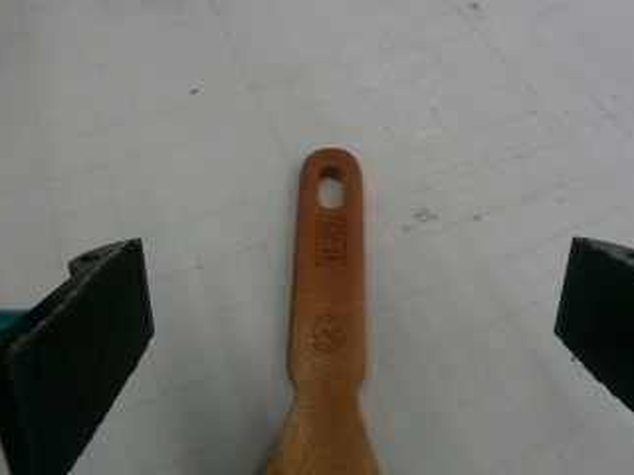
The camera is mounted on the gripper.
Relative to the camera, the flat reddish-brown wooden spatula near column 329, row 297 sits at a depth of 14 cm.
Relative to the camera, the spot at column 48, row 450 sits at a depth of 6 cm.
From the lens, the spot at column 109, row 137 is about 18 cm away.
